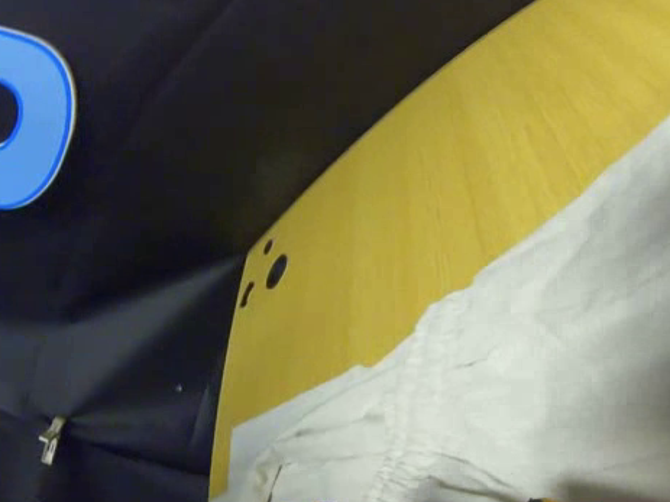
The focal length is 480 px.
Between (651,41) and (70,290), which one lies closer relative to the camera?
(651,41)

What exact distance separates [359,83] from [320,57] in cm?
6.2

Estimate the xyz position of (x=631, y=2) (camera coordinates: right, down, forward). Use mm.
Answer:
(246, -273, 299)

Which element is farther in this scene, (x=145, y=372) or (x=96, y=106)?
(x=145, y=372)

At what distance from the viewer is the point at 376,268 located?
1.364ft

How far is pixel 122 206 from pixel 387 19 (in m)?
0.395

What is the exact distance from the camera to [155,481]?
0.800 meters

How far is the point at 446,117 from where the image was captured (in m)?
0.450

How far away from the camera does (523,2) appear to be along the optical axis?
1.383ft

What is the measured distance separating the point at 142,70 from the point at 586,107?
411mm

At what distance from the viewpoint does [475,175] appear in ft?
1.196

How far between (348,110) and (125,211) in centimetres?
31.2

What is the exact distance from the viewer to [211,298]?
2.435 feet

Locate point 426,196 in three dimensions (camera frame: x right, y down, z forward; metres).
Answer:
(0.080, -0.057, 0.408)

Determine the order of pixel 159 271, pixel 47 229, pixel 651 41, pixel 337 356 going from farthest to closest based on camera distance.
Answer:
pixel 159 271 > pixel 47 229 > pixel 337 356 > pixel 651 41

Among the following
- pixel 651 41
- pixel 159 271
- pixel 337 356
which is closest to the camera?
pixel 651 41

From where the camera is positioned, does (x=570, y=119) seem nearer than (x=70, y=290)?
Yes

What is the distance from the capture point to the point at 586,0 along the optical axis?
34.9 cm

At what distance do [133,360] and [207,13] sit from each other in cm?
65.7

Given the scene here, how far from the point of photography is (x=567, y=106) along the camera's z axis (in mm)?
310

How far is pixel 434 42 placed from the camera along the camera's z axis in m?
0.460

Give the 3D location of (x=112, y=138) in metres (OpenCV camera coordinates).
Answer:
(-0.256, -0.150, 0.471)

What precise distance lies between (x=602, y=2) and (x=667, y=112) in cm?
20.8
